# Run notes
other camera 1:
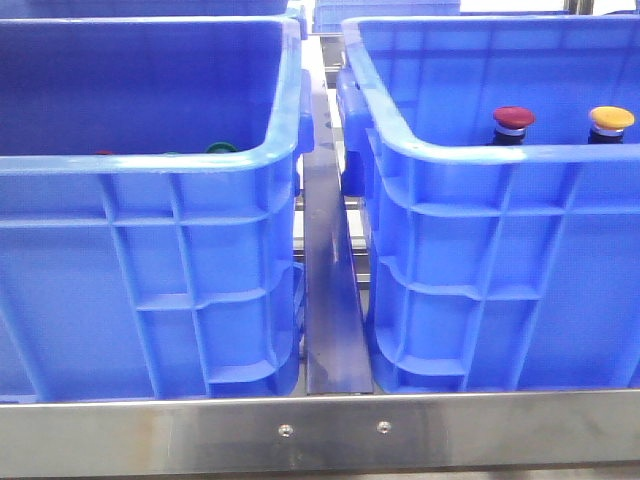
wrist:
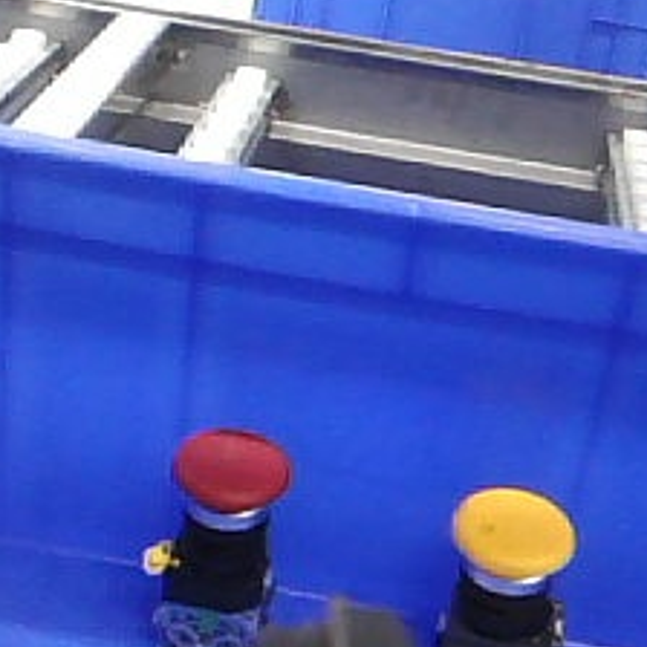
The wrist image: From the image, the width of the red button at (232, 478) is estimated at 4 cm.
